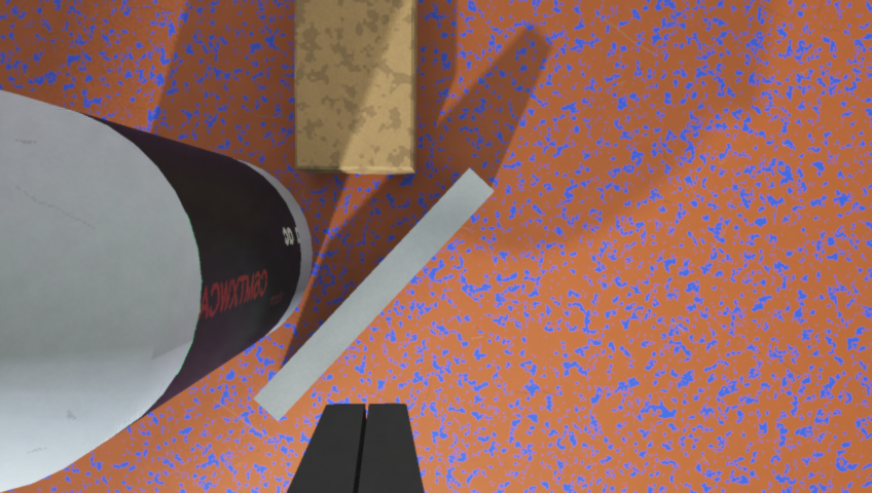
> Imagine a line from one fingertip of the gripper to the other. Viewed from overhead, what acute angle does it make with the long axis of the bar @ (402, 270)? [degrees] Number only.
47
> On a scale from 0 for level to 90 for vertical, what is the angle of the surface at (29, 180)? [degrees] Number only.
60
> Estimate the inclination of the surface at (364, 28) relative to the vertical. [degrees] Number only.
90
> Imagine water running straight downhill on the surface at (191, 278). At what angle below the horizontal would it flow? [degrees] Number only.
90
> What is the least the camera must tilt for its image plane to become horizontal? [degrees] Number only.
3
